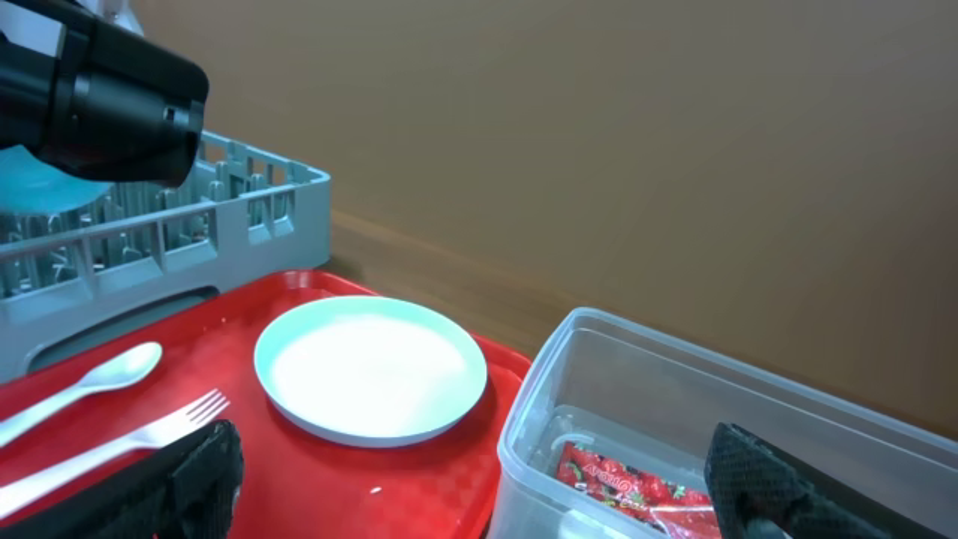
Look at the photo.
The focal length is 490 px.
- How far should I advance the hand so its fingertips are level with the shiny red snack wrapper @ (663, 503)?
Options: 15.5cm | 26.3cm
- 15.5cm
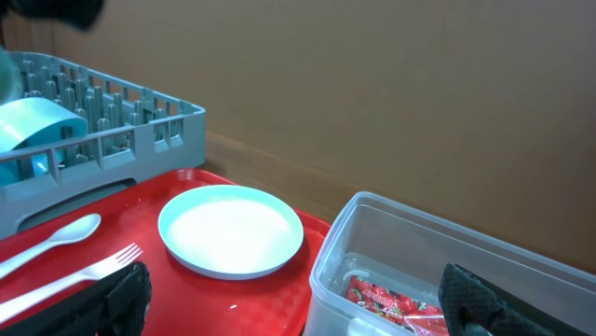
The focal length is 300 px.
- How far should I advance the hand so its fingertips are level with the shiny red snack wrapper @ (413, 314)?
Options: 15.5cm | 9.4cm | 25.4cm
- 15.5cm
